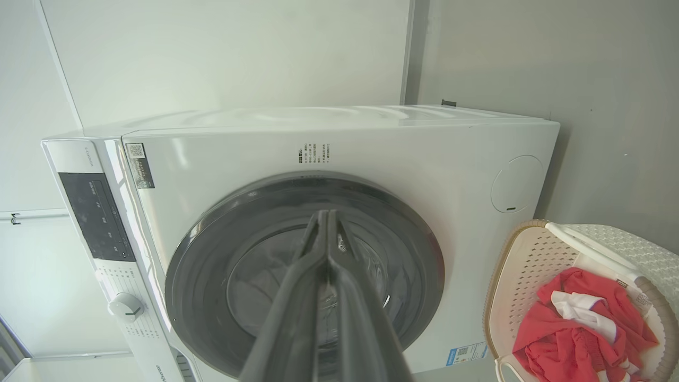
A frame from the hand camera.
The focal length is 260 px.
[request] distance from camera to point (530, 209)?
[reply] Approx. 48.8 cm.
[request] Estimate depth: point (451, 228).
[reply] Approx. 47.8 cm.
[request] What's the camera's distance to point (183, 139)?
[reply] Approx. 35.0 cm.
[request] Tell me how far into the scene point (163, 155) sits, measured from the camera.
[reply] Approx. 35.5 cm.
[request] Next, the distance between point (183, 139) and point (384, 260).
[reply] Approx. 36.6 cm.
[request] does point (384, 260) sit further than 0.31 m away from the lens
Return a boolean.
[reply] True
